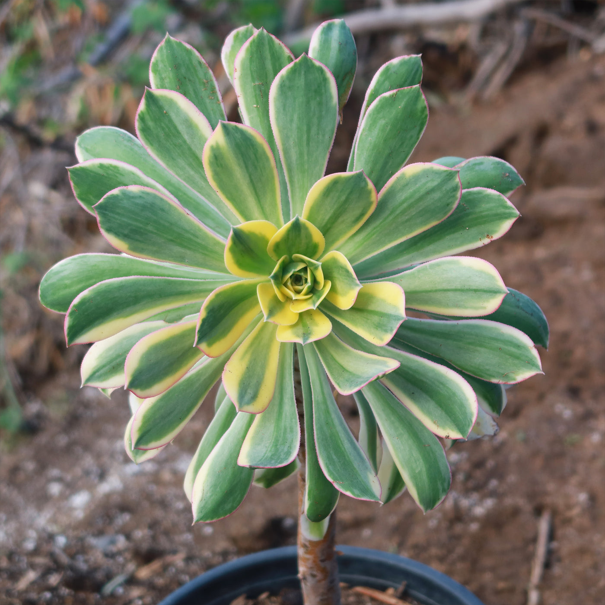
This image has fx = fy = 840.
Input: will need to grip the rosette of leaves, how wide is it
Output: about 23.9 cm
